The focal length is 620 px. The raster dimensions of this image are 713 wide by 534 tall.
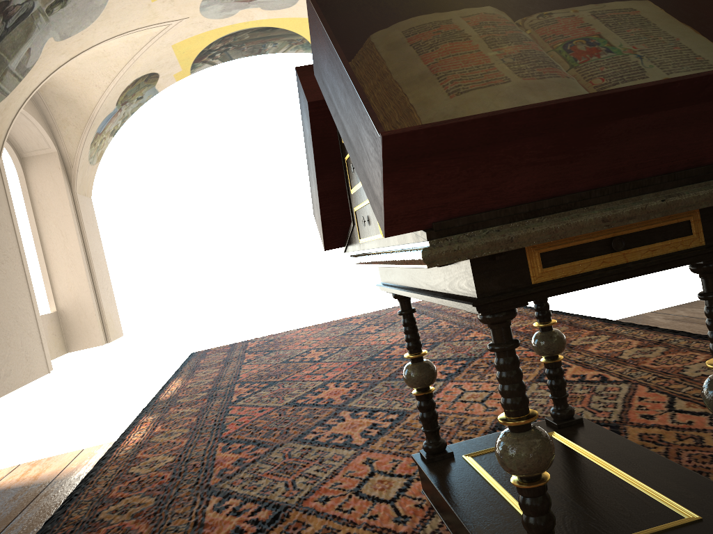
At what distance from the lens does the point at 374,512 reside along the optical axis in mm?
2784

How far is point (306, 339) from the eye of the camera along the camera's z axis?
899cm

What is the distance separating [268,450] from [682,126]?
3303 mm

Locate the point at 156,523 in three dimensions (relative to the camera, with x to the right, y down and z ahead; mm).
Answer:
(-1040, 1269, 3209)

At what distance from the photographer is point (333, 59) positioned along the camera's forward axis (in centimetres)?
156

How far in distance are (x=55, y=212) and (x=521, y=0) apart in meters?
16.8

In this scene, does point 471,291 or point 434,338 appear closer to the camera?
point 471,291

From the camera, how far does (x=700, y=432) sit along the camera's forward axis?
291 centimetres

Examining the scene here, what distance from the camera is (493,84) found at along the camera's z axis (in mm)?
1350

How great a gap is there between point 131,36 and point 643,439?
48.3 feet

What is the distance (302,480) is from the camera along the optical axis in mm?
3374

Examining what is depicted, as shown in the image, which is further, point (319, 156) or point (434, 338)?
point (434, 338)

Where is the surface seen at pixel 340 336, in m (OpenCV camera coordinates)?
(-0.22, 0.80, 8.52)

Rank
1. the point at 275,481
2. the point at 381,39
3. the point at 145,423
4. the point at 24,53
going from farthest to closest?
the point at 24,53 → the point at 145,423 → the point at 275,481 → the point at 381,39

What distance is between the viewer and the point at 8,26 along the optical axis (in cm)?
1041

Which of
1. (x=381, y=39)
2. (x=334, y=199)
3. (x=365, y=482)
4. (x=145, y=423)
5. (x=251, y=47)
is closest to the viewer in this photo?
(x=381, y=39)

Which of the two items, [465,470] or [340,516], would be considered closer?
[465,470]

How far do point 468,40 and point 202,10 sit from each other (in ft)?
48.9

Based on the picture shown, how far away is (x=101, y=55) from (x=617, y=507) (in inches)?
617

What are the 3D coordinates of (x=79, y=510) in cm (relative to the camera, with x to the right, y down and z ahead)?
(-164, 137, 367)

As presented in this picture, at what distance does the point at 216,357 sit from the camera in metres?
9.08

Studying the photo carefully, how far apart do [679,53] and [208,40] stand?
16923mm

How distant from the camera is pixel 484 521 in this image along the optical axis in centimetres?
213
